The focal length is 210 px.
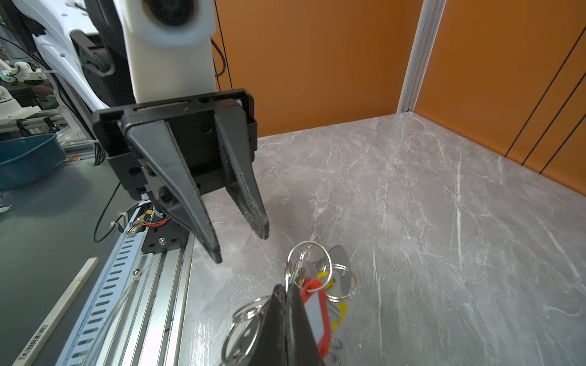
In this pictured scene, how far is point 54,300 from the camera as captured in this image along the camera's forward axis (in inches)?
11.40

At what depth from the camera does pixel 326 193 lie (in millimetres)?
427

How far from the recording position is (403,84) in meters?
0.736

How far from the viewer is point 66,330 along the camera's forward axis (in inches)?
10.23

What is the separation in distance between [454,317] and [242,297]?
26.2 cm

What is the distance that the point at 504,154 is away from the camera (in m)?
0.520

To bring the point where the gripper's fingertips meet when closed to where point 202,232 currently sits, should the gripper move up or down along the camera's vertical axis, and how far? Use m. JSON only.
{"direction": "up", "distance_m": 0.025}

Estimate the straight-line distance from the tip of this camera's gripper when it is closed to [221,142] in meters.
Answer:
0.093

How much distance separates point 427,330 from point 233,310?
233 mm

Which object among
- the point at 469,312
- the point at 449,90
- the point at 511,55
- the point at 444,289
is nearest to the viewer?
the point at 469,312

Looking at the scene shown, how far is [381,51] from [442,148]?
1.132 ft

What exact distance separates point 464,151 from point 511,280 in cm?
34.3

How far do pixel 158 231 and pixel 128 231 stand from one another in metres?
0.057

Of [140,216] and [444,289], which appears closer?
[444,289]

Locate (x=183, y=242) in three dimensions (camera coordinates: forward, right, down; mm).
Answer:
(350, -174, 106)

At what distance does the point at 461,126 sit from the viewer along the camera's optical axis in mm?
607

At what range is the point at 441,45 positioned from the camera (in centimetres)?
62.0

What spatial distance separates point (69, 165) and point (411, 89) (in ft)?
3.622

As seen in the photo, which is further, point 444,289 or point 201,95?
point 444,289

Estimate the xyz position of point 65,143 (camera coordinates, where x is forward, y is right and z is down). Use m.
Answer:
(0.696, -0.747, -0.103)

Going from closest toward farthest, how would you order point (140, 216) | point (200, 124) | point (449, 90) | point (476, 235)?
point (200, 124)
point (476, 235)
point (140, 216)
point (449, 90)

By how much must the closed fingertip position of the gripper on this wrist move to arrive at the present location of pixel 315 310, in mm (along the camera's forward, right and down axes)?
(7, 16, 11)

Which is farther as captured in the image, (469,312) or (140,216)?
(140,216)

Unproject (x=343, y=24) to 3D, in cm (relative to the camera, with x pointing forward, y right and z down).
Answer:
(59.3, 16.6, -41.0)

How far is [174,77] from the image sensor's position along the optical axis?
0.432 ft

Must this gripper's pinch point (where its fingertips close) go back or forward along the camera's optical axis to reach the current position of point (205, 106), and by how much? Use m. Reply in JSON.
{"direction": "forward", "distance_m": 0.042}

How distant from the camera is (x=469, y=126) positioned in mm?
586
